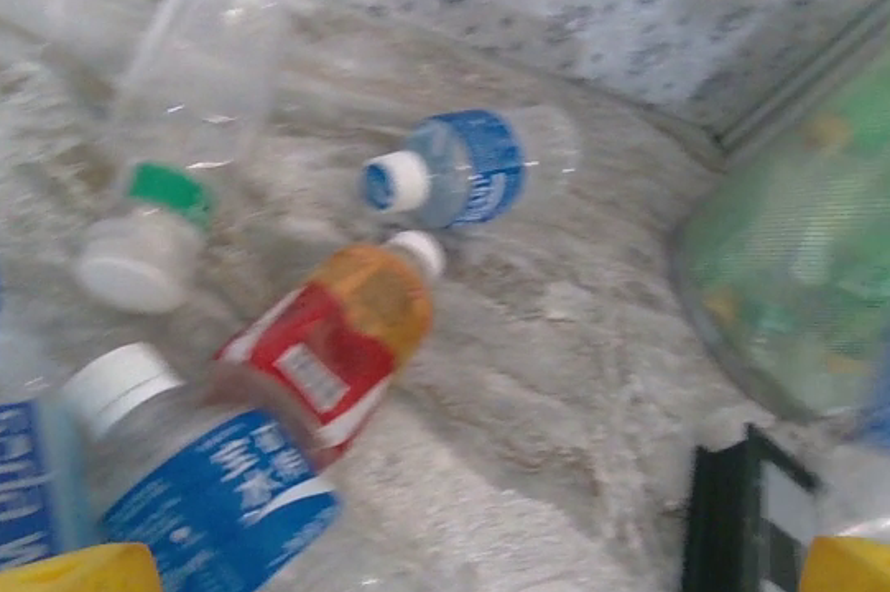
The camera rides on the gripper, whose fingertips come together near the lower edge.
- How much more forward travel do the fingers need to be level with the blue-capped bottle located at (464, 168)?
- ~11.0 in
